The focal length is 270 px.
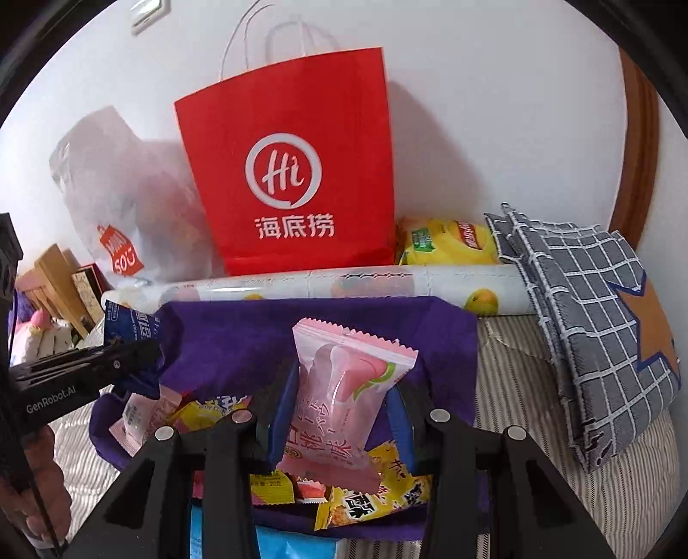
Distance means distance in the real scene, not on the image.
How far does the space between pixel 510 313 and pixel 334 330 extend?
244 millimetres

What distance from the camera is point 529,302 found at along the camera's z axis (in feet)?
0.783

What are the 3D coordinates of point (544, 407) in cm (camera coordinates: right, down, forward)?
(18.8, 10.0, 17.4)

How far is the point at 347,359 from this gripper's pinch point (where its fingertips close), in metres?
0.029

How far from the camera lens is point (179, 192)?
0.309 metres

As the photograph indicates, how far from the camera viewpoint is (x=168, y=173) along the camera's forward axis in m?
0.292

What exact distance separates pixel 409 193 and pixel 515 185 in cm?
17.0

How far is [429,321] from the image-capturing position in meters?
0.238

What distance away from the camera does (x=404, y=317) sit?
0.251 meters

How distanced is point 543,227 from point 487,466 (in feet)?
1.125

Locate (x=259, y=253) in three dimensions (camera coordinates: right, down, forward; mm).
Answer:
(-102, -56, 320)

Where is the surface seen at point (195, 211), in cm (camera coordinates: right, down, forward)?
(-21.1, -12.8, 33.1)

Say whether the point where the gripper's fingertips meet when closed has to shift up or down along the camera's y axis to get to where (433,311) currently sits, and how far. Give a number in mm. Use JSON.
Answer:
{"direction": "up", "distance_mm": 24}

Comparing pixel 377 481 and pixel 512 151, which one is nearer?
pixel 377 481

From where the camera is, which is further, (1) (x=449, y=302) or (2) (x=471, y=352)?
(1) (x=449, y=302)

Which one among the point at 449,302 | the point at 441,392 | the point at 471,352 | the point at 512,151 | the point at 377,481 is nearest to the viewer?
the point at 377,481

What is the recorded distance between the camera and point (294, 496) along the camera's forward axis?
13.8cm

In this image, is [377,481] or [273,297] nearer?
[377,481]

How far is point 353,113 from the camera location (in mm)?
192

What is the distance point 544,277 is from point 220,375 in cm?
33.4

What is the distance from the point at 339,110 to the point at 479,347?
10.39 inches

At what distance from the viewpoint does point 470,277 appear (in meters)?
0.255

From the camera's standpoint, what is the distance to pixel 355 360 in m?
0.102

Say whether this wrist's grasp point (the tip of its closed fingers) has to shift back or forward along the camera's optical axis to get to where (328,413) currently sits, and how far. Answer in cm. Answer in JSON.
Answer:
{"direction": "back", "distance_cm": 2.7}

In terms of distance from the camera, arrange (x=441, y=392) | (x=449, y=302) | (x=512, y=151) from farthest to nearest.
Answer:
(x=512, y=151)
(x=449, y=302)
(x=441, y=392)

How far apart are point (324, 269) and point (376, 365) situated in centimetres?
19.4

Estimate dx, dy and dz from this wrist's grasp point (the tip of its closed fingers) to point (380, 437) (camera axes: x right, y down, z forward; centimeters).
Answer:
(3.0, 6.9, 4.9)
